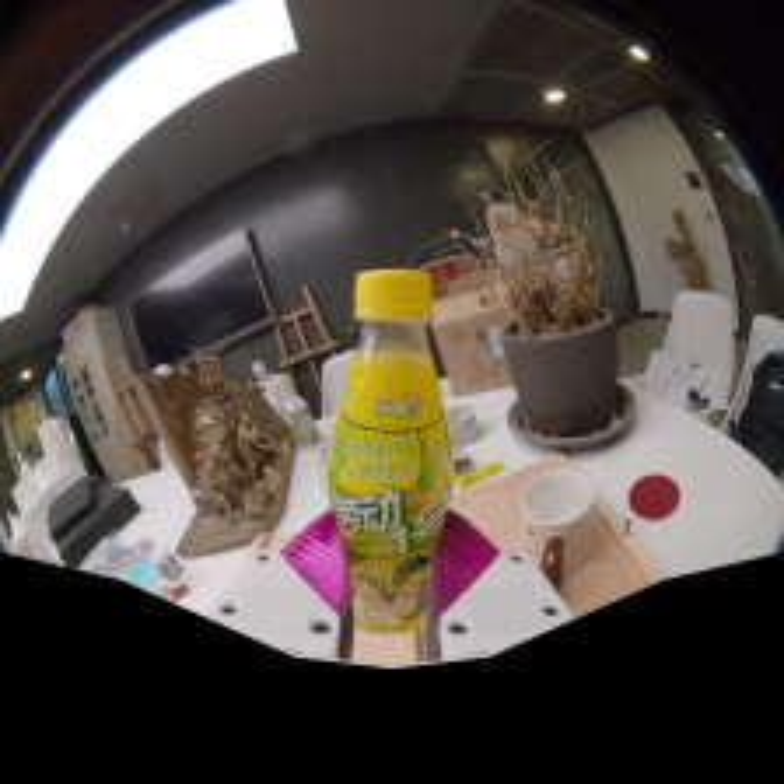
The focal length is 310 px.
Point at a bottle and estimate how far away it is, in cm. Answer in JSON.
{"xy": [390, 460], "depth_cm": 9.7}
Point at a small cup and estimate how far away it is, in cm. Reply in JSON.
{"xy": [561, 505], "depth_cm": 31.2}
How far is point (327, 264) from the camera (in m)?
2.32
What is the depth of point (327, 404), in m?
1.90
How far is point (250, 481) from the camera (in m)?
0.63
